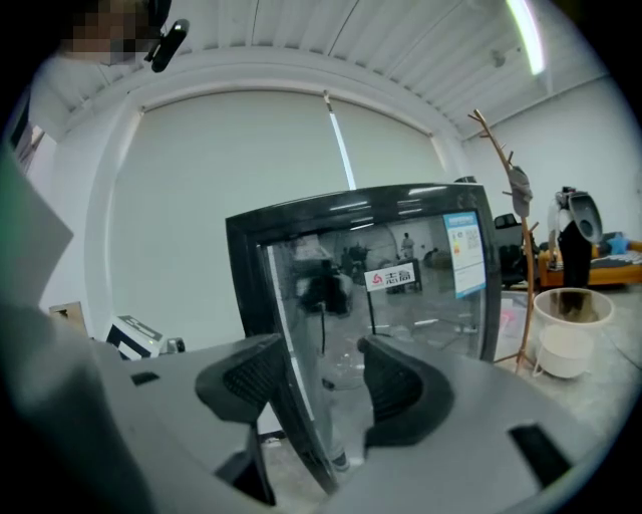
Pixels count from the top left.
Checking point (189, 280) against point (357, 165), the one with less depth is point (189, 280).
Of point (266, 174) and point (400, 143), the more distant from the viewpoint is point (400, 143).
The camera's distance to point (216, 176) comes out to thirty inches.
Measured from the camera, point (309, 135) is thirty-nine inches away.
The estimated depth of point (222, 337) from the camera is twenty-nine inches.
The real-world distance between point (266, 174) and point (222, 337) is approximately forty-one inches.
